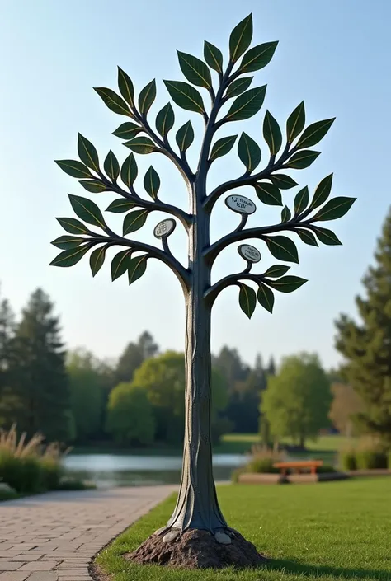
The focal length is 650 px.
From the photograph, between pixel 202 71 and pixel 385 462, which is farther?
pixel 385 462

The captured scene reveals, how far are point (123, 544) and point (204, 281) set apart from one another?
9.02 ft

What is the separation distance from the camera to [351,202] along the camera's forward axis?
621 cm

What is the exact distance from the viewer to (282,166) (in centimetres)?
634

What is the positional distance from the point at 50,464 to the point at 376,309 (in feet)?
64.2

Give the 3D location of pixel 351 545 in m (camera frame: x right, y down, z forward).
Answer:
(1.51, 2.47, 6.30)

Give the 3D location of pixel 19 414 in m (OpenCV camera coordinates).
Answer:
(-11.25, 7.95, 41.62)

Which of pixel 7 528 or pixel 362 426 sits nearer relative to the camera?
pixel 7 528

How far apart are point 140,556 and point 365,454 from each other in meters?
17.8

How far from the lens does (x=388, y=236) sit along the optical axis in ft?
104

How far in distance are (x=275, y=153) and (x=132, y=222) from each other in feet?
5.25

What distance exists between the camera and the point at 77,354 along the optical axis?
67.4 metres

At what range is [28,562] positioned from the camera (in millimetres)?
5512

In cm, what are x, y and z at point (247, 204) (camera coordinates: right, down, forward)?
(50, -82, 625)

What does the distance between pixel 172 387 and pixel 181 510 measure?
53.0 metres

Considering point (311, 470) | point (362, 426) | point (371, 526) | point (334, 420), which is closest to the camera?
point (371, 526)

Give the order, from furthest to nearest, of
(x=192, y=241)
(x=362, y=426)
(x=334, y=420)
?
(x=334, y=420)
(x=362, y=426)
(x=192, y=241)

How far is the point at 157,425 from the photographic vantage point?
187ft

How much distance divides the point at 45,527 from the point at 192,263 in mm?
4059

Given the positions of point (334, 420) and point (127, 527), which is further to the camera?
point (334, 420)

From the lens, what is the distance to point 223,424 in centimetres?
5909

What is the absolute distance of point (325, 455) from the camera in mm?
49250

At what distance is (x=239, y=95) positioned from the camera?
649 centimetres
